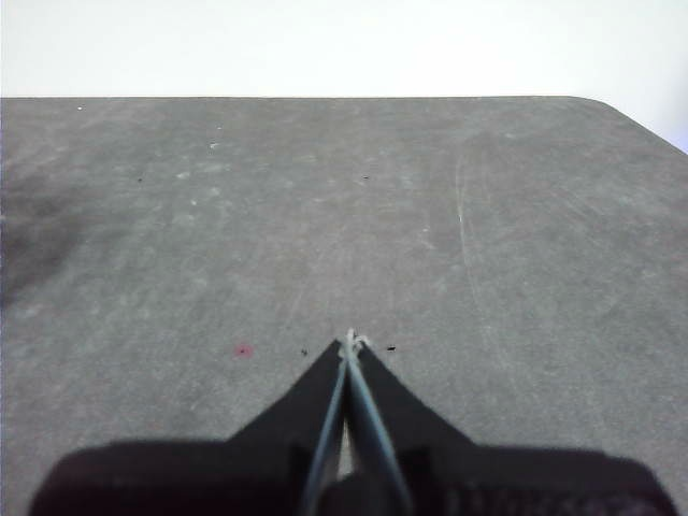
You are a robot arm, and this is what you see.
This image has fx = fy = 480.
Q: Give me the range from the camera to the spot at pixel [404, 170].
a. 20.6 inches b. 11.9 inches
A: a.
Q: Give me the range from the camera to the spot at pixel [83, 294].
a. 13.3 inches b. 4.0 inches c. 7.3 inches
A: a.
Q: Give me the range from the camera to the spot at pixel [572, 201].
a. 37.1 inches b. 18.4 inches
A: b.
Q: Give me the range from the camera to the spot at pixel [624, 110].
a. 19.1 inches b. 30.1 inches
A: b.
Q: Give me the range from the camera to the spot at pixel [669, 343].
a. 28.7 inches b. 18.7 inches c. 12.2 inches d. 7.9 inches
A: c.
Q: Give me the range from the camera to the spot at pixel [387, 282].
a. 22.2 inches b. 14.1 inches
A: b.
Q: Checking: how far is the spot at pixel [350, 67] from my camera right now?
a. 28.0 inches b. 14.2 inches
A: a.
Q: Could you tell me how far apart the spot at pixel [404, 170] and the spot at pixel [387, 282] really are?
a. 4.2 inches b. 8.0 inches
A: b.
